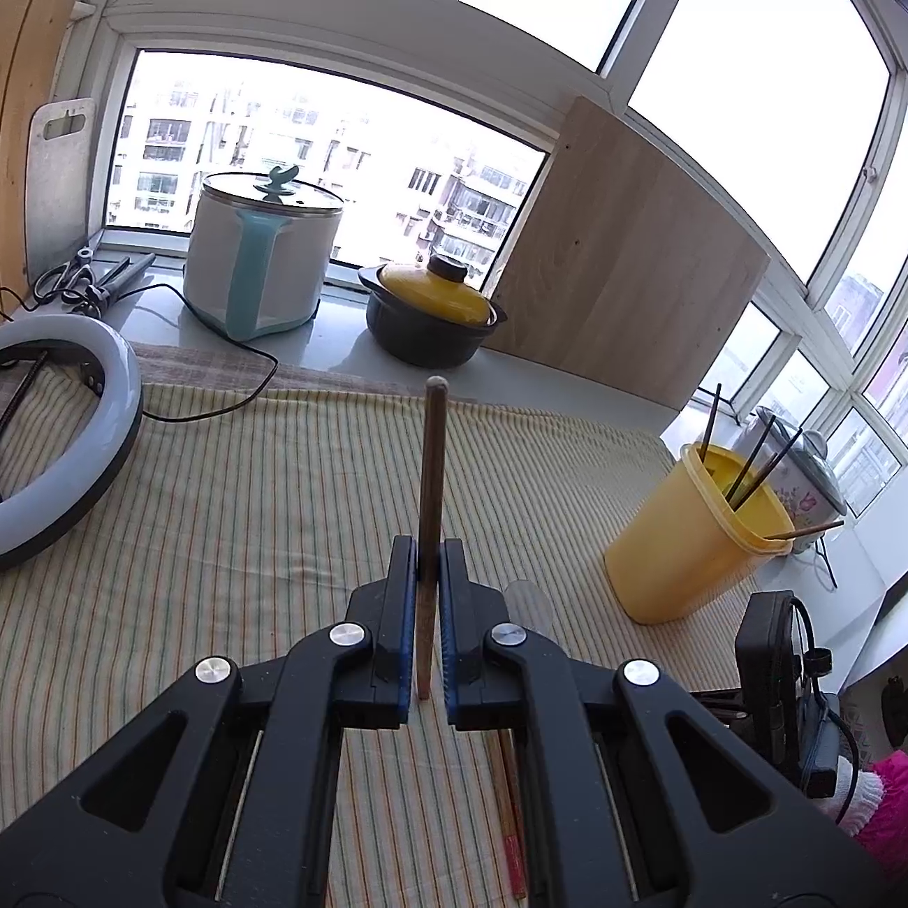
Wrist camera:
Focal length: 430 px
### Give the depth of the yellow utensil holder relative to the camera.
274 mm

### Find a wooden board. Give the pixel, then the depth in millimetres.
(x=625, y=280), 605 mm

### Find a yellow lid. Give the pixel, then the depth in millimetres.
(x=434, y=291), 470 mm

